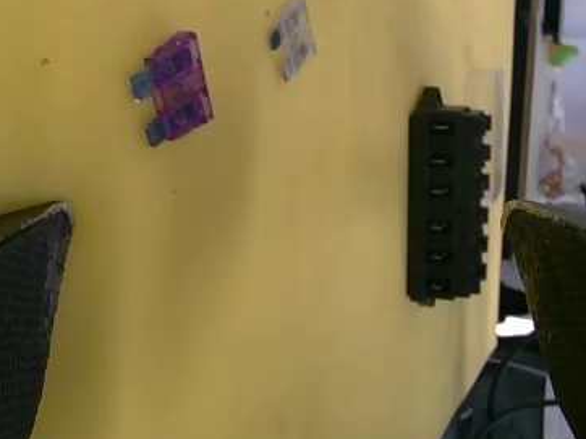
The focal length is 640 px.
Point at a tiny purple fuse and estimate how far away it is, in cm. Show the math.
Position in the image: (172, 78)
Endpoints: (159, 47), (187, 132)
Apparent size = √((187 - 159)² + (132 - 47)²) = 89 px
Physical size ≈ 1.7 cm
Distance from the camera = focal length × physical size / apparent size = 640 × 1.7 / 89 = 12.2 cm
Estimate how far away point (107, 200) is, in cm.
10.9
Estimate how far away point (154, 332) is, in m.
0.12
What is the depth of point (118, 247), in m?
0.11
